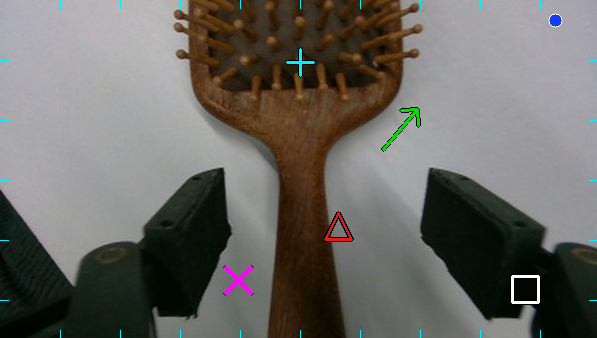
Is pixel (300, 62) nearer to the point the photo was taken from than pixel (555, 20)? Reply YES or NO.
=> YES.
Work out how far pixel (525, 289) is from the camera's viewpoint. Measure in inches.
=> 2.7
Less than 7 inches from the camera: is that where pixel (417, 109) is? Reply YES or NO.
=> YES.
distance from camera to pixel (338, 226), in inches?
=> 4.9
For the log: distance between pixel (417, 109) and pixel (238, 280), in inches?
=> 4.0
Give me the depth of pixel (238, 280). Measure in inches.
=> 4.8
